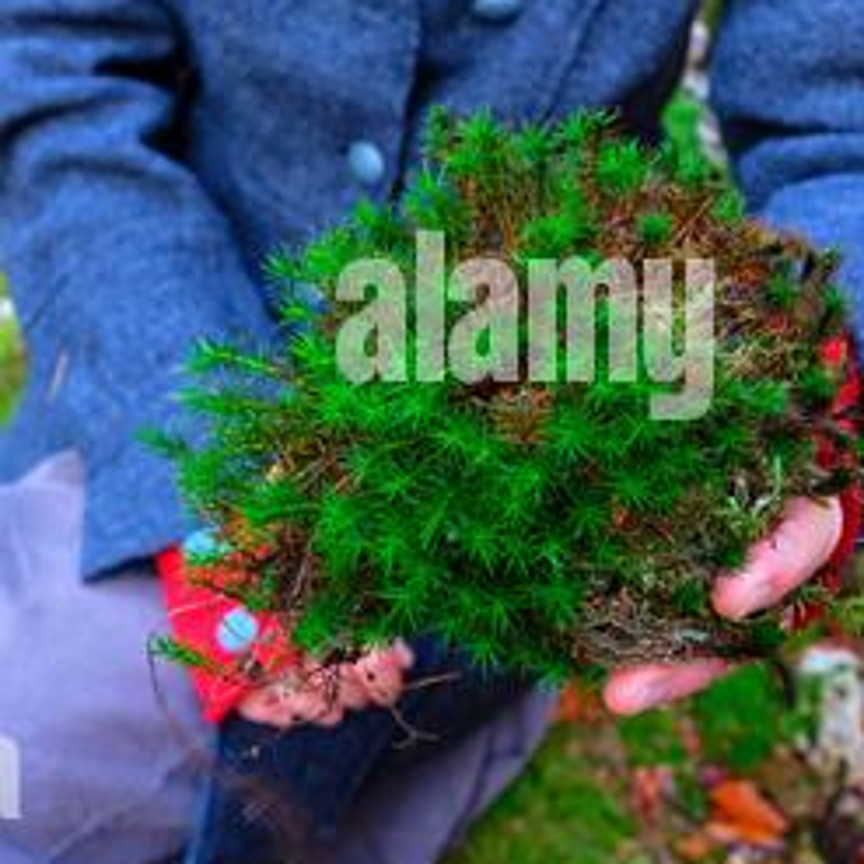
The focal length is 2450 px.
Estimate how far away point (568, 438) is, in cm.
88.2
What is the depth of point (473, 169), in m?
0.975
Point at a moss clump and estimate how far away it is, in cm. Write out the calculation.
Pixel: (526, 449)
Edge pixels: (211, 519), (841, 316)
Span in pixels = √((841 − 211)² + (519 − 316)²) = 662 px
Actual span ≈ 25.0 cm
Depth = focal length × actual span / span in pixels = 2450 × 25.0 / 662 = 92.5 cm
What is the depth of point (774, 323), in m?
0.956
